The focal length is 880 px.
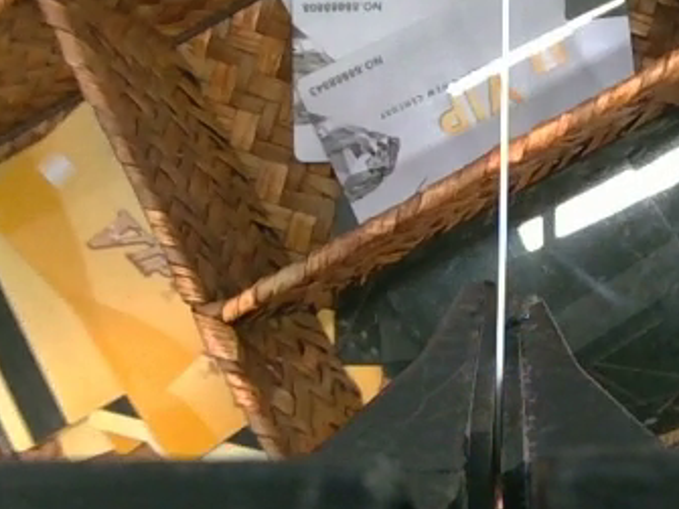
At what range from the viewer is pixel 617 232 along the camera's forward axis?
0.258 m

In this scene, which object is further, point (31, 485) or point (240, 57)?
point (240, 57)

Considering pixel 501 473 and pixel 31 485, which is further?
pixel 501 473

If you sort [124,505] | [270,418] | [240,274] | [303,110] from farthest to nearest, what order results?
[303,110] → [240,274] → [270,418] → [124,505]

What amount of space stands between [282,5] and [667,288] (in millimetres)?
152

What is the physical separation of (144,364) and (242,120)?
0.082 meters

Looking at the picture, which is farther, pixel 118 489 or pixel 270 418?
pixel 270 418

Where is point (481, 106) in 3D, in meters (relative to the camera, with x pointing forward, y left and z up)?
(0.269, -0.044, 0.046)

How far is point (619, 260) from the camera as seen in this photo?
258mm

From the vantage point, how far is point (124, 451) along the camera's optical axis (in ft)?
0.972

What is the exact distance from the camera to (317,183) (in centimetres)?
28.6

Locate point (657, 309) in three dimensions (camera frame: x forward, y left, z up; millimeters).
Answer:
(255, -97, -17)

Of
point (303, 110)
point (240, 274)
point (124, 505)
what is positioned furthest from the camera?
point (303, 110)

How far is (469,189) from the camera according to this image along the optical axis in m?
0.204

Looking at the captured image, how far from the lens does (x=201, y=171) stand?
0.257m

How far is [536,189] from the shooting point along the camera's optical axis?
0.869 ft

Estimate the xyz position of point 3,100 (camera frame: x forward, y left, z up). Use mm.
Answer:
(283, 97, 46)

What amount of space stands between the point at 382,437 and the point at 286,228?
20.4cm

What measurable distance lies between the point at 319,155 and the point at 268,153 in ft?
0.059

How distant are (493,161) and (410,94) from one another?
3.35 inches

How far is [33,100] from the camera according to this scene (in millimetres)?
291

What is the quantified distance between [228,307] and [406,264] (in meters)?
0.080

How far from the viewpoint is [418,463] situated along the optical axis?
7.9 cm
